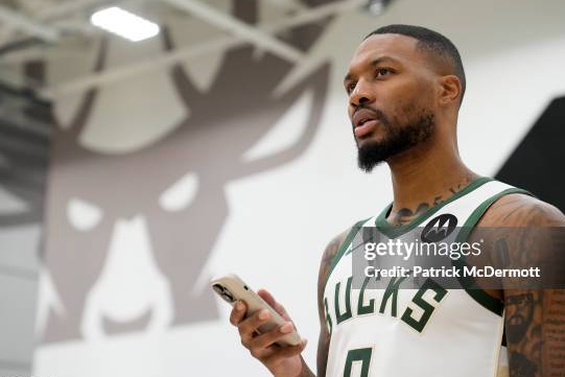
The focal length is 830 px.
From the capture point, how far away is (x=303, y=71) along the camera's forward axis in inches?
233

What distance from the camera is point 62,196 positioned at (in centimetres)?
706

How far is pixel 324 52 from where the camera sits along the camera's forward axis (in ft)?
19.2

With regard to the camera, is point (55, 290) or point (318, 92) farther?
point (55, 290)

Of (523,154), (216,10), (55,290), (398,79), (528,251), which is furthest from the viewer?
(55,290)

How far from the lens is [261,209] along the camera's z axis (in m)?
5.94

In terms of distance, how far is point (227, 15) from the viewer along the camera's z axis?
6.13m

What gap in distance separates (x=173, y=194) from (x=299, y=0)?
69.0 inches

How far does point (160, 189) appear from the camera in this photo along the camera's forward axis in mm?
6475

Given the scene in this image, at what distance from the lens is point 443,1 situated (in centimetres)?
534

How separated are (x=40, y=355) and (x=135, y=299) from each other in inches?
42.1

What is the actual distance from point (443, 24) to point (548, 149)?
114 centimetres

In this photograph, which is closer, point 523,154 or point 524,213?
point 524,213

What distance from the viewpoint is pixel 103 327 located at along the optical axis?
6.51 meters

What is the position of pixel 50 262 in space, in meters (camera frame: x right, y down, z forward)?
(-1.94, 0.62, 6.98)

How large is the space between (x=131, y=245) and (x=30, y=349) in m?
1.26

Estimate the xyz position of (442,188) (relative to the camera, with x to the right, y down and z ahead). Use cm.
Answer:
(36, 0, 188)

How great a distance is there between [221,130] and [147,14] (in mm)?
1079

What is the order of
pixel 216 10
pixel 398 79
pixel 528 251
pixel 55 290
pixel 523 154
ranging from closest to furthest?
pixel 528 251 → pixel 398 79 → pixel 523 154 → pixel 216 10 → pixel 55 290

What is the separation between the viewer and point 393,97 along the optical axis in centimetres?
189

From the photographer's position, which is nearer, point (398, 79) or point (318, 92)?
point (398, 79)

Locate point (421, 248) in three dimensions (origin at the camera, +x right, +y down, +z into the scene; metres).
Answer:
(0.30, 0.13, 1.79)

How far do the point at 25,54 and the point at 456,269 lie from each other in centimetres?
631
